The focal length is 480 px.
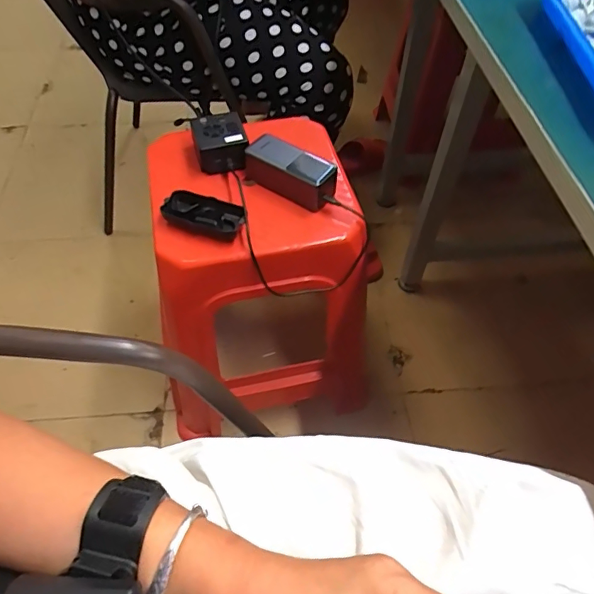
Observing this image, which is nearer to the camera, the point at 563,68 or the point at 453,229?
the point at 563,68

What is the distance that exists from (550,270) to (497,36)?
0.851m

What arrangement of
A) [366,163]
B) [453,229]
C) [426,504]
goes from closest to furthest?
[426,504] < [453,229] < [366,163]

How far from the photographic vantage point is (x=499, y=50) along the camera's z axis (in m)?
0.433

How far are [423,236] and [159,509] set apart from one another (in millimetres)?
902

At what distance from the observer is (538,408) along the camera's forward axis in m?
1.043

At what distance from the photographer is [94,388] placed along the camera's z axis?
106.6 cm

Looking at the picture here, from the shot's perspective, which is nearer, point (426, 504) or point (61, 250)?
point (426, 504)

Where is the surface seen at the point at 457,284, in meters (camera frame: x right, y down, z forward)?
(0.409, -0.031, 1.230)

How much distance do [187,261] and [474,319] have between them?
0.817 meters

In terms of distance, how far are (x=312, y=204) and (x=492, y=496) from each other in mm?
469

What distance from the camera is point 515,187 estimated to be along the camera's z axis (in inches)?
52.87

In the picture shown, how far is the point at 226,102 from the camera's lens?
3.456 ft

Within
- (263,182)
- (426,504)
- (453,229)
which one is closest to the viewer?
(426,504)

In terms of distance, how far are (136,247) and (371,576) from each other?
1.257 metres

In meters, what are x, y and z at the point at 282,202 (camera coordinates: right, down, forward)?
(-0.022, -0.139, 0.708)

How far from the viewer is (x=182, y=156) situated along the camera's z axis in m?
0.785

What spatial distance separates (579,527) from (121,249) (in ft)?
4.261

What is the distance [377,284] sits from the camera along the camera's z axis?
120.7 cm

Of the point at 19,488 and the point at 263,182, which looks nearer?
the point at 19,488

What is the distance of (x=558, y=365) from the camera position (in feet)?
3.620

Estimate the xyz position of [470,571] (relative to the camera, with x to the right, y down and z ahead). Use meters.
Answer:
(0.105, 0.166, 0.293)

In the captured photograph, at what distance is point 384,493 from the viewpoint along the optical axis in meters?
0.338
